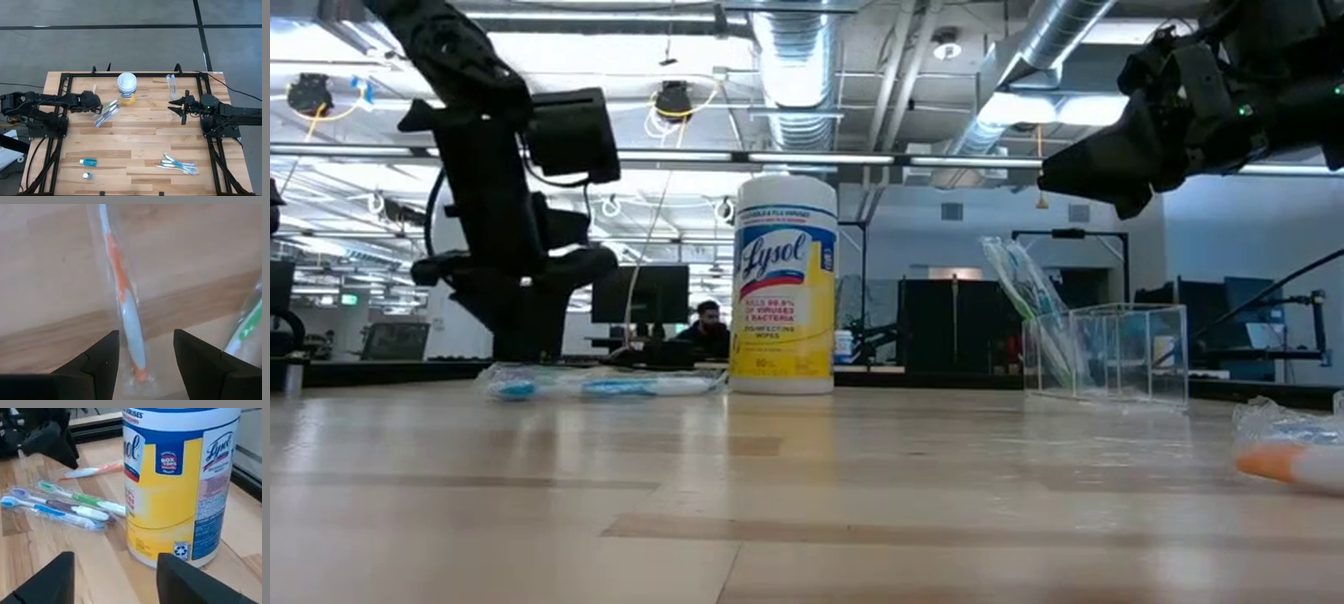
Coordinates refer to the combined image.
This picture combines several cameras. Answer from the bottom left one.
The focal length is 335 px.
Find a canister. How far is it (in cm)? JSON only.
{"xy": [180, 454], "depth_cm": 29.2}
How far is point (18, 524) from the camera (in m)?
0.480
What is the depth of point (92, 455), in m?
0.666
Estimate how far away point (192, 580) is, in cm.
8.2
